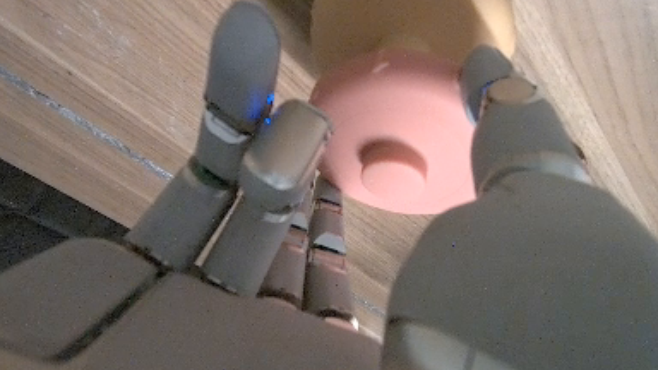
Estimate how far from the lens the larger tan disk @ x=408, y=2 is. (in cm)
14.9 cm
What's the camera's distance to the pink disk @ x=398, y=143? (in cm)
13.6 cm
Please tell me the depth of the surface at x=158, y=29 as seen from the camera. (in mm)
235 mm
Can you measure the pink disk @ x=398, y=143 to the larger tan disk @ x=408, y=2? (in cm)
5.2 cm
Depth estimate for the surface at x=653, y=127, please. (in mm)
194 mm
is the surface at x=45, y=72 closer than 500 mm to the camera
yep
